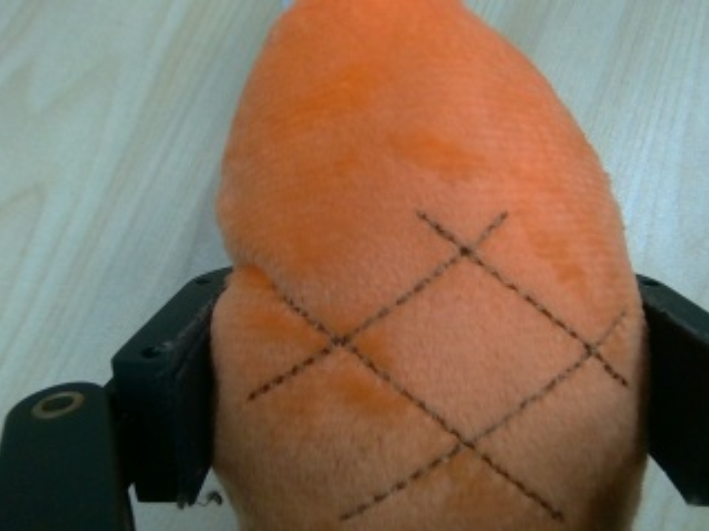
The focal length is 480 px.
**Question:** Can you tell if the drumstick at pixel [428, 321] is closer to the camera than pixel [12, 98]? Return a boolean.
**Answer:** True

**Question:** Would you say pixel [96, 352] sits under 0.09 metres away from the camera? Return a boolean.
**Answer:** False

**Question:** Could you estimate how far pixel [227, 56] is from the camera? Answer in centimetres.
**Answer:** Approximately 14.0 centimetres.

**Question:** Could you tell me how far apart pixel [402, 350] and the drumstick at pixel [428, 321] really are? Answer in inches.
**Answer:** Approximately 0.2 inches.

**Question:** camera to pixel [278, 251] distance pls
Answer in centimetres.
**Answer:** Approximately 6.8 centimetres.

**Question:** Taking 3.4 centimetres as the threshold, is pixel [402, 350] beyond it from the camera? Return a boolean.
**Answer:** True

